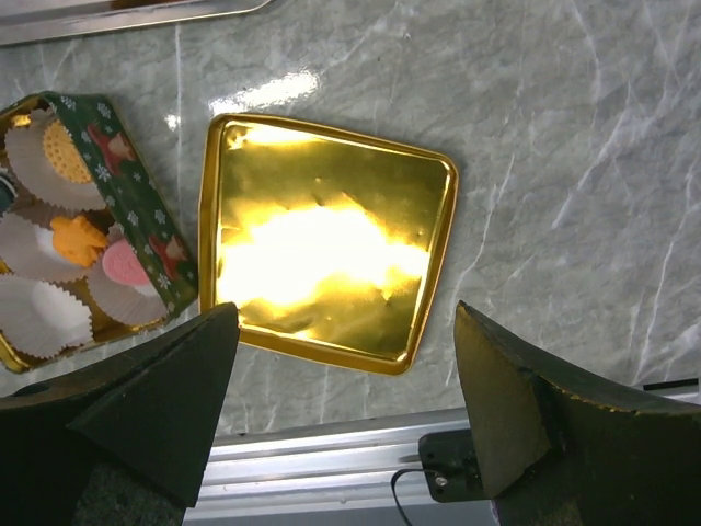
Operator: Estimate depth: the point at (474, 214).
Robot: 30.0 centimetres.
Operator: Estimate depth: the point at (65, 229).
Robot: 30.9 centimetres.
Operator: Estimate depth: the point at (261, 162).
Robot: 30.7 centimetres.
Operator: Estimate depth: the point at (560, 156).
Robot: 27.9 centimetres.
Operator: Estimate depth: the point at (541, 129).
Robot: 27.5 centimetres.
Operator: Estimate depth: the point at (254, 175).
Robot: 31.1 centimetres.
Operator: what is distance of the point at (130, 481) to the camera
Robot: Its depth is about 8.1 centimetres.
Operator: Between the point at (541, 129) and the point at (254, 175), what's the distance?
Robot: Roughly 19.7 centimetres in a straight line.
